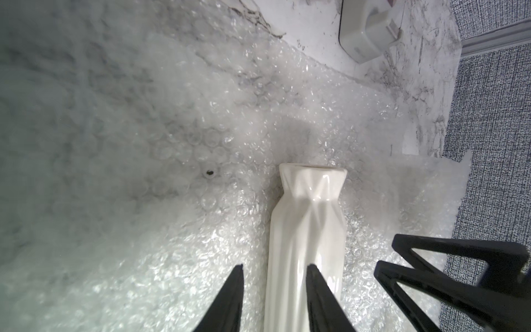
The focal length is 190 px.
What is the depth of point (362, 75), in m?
0.221
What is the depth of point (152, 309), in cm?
11.5
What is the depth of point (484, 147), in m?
0.509
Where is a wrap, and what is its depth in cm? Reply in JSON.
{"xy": [172, 229], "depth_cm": 11.6}
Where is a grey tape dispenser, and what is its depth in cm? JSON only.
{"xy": [371, 31], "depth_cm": 17.3}
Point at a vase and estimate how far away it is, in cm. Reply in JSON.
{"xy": [310, 218], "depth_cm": 12.3}
